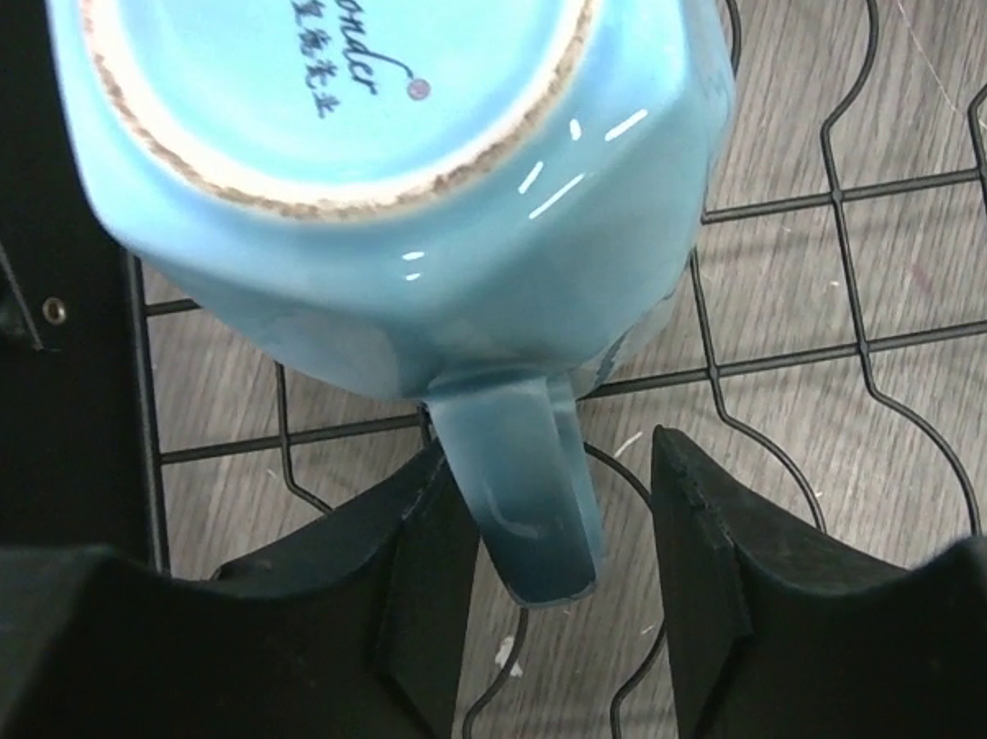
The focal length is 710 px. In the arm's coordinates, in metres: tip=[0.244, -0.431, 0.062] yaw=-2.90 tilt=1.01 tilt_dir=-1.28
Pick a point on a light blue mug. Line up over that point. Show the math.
Light blue mug: at (395, 140)
Spot straight below the gripper: (564, 438)
Gap right in the image ≈ -0.007 m
Gap up in the image ≈ 0.025 m
Image right, in the arm's axes = (cos(yaw), sin(yaw)) = (cos(-2.90), sin(-2.90)) = (-0.971, -0.239)
Image up, in the arm's axes = (-sin(yaw), cos(yaw)) = (0.239, -0.971)
Move = gap right · image right + gap up · image up = -0.007 · (-0.971, -0.239) + 0.025 · (0.239, -0.971) = (0.013, -0.023) m
Target = tip + move = (0.244, -0.431) + (0.013, -0.023) = (0.257, -0.454) m
Distance to move = √(0.013² + (-0.023)²) = 0.026 m
Lined up to begin with (within 0.02 m)? 0.026 ≥ 0.02, so no
